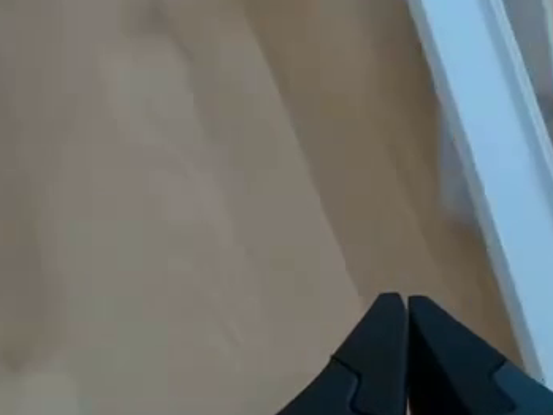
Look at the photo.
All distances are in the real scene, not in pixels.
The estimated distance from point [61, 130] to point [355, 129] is 0.15 metres.
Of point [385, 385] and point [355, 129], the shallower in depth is point [385, 385].
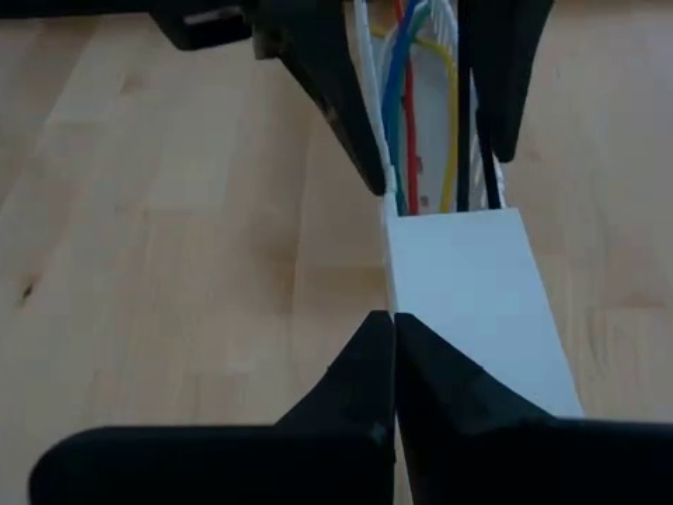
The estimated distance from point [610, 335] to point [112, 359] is 0.22 metres.
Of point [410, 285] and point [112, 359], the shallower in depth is point [410, 285].
